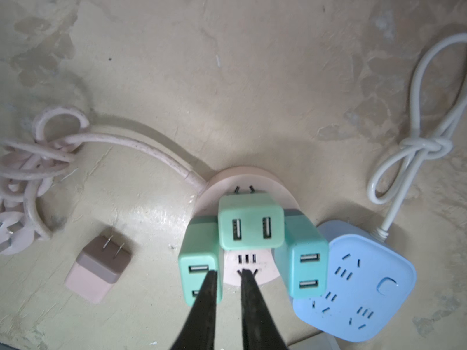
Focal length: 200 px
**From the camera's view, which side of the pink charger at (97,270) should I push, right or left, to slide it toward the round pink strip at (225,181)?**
left

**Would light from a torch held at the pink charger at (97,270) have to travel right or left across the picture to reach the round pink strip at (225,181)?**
right

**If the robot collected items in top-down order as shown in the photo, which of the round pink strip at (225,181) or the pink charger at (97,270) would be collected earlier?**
the round pink strip

